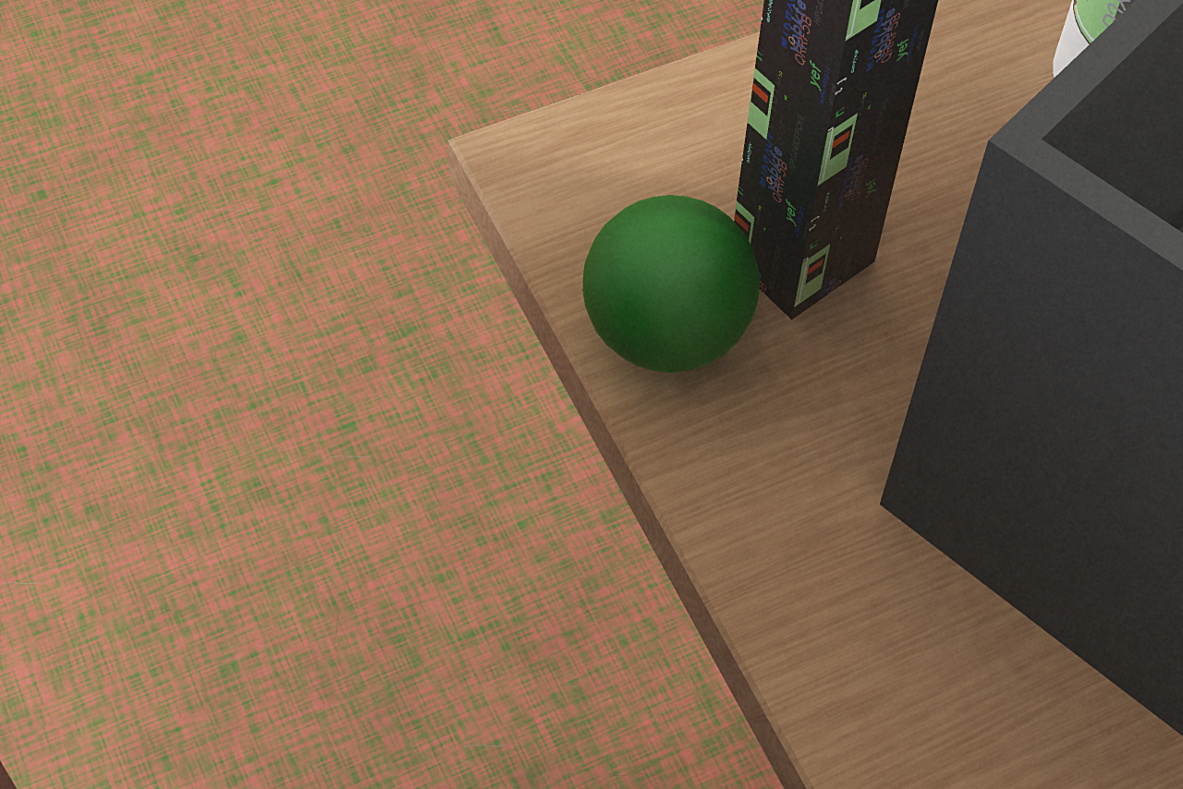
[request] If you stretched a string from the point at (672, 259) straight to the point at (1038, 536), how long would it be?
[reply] 16.8 cm.
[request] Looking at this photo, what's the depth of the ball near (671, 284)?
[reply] 75.4 cm.
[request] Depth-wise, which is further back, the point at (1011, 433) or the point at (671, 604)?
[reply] The point at (671, 604).
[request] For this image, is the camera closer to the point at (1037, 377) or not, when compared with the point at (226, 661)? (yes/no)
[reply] Yes.
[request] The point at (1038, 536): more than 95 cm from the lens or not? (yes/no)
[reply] No.
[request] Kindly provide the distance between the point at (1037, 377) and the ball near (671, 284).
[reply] 15.8 cm.
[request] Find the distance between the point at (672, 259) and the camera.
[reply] 75.5 cm.
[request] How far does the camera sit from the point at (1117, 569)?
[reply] 69.0 cm.
